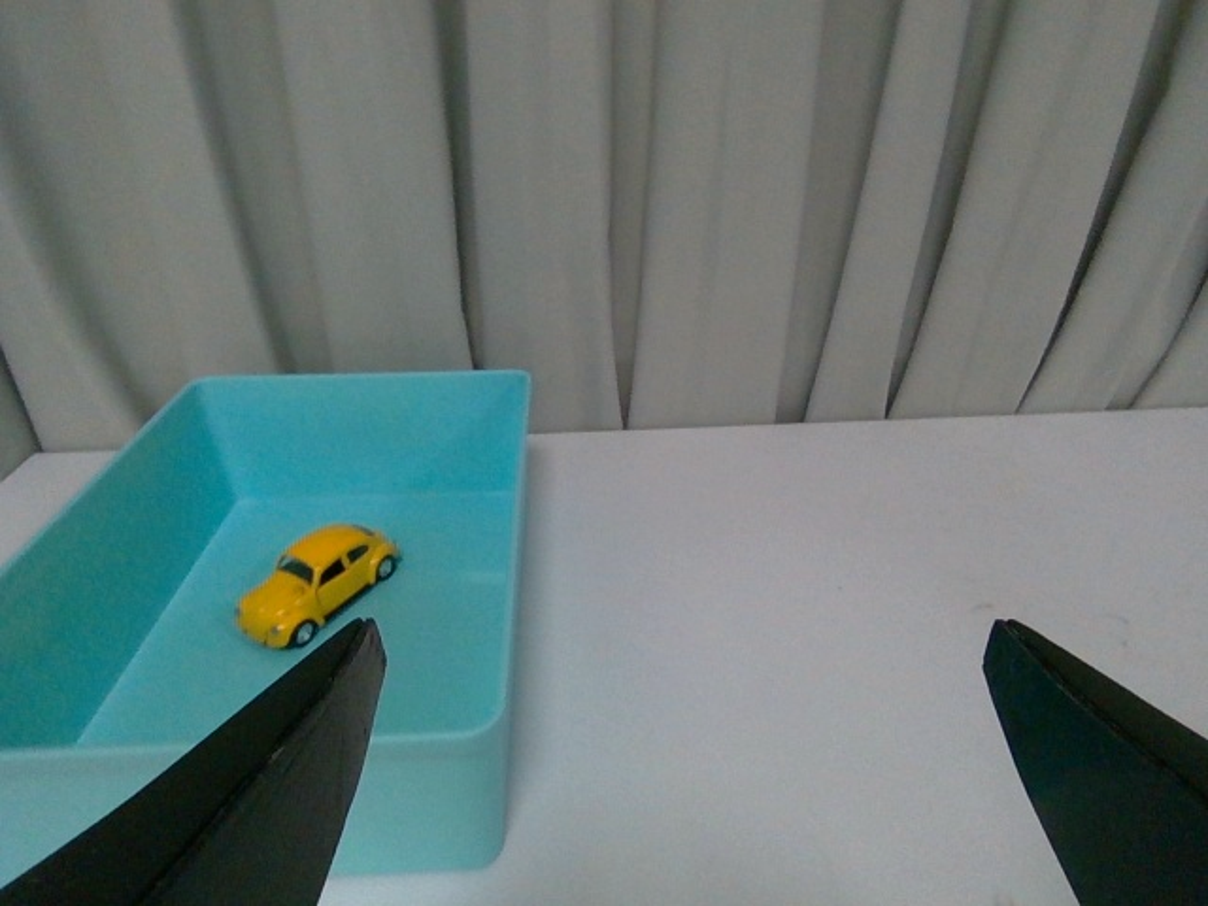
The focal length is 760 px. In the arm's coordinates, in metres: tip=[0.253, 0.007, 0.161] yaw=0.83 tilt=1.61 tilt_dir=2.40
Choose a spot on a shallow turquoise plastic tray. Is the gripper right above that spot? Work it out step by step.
Shallow turquoise plastic tray: at (127, 659)
Where the gripper would land: below the picture
Error right in the picture ≈ -0.278 m
Error up in the picture ≈ 0.250 m
Picture right, in the arm's axes = (cos(yaw), sin(yaw)) = (cos(0.83), sin(0.83)) = (0.675, 0.738)
Picture up, in the arm's axes = (-sin(yaw), cos(yaw)) = (-0.738, 0.675)
Move = error right × picture right + error up × picture up = -0.278 × (0.675, 0.738) + 0.250 × (-0.738, 0.675) = (-0.372, -0.036) m
Goal = tip + move = (0.253, 0.007) + (-0.372, -0.036) = (-0.119, -0.029) m
Length of the move = √((-0.372)² + (-0.036)²) = 0.374 m
Lined up (within 0.02 m)? 0.374 ≥ 0.02, so no
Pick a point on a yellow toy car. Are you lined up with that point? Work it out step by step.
Yellow toy car: at (336, 561)
Where the gripper would land: below the picture
Error right in the picture ≈ -0.161 m
Error up in the picture ≈ 0.286 m
Picture right, in the arm's axes = (cos(yaw), sin(yaw)) = (cos(0.83), sin(0.83)) = (0.675, 0.738)
Picture up, in the arm's axes = (-sin(yaw), cos(yaw)) = (-0.738, 0.675)
Move = error right × picture right + error up × picture up = -0.161 × (0.675, 0.738) + 0.286 × (-0.738, 0.675) = (-0.320, 0.074) m
Goal = tip + move = (0.253, 0.007) + (-0.320, 0.074) = (-0.067, 0.081) m
Length of the move = √((-0.320)² + 0.074²) = 0.328 m
Lined up (within 0.02 m)? 0.328 ≥ 0.02, so no
